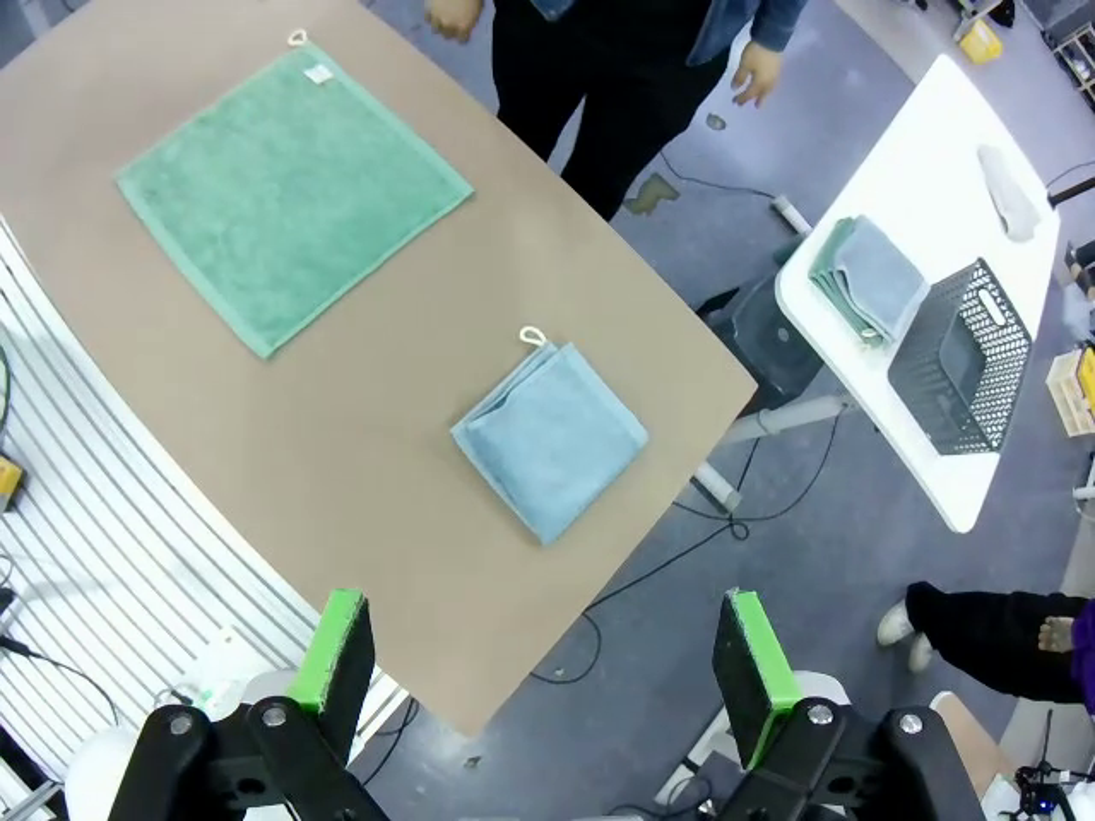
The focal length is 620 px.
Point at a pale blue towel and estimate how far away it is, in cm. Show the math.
Location: (550, 437)
Endpoints: (494, 490), (608, 389)
Apparent size = √((608 − 494)² + (490 − 389)²) = 152 px
Actual size ≈ 18.3 cm
Depth = focal length × actual size / apparent size = 620 × 18.3 / 152 = 74.6 cm
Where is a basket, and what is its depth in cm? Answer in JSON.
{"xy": [960, 363], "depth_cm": 99.7}
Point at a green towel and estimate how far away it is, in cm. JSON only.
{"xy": [279, 197], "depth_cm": 68.1}
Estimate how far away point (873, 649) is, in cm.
187.6
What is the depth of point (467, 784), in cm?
144.4
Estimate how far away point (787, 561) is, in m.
1.817
